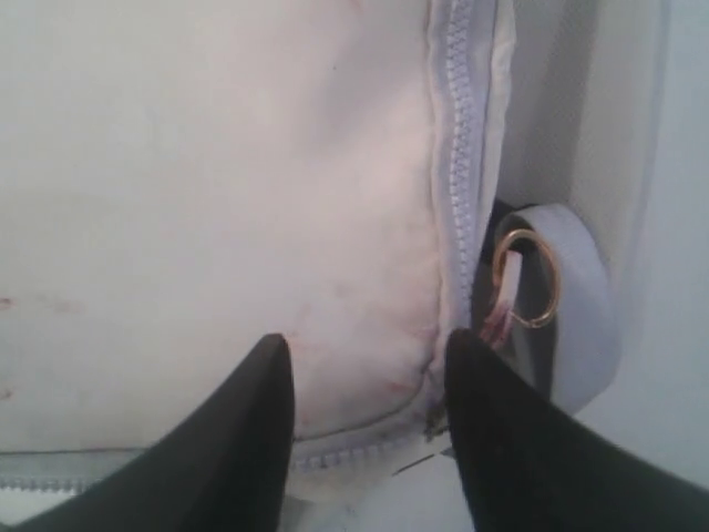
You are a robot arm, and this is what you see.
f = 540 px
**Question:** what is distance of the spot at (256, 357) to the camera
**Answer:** Around 105 millimeters.

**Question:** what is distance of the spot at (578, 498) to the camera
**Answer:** Around 61 millimeters.

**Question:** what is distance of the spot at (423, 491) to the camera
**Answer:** Around 237 millimeters.

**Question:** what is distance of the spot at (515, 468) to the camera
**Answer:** Around 72 millimeters.

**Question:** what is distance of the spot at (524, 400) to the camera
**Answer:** Around 87 millimeters.

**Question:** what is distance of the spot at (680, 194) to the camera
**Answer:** Around 222 millimeters.

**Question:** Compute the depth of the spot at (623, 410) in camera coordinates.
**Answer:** It's 226 millimeters away.

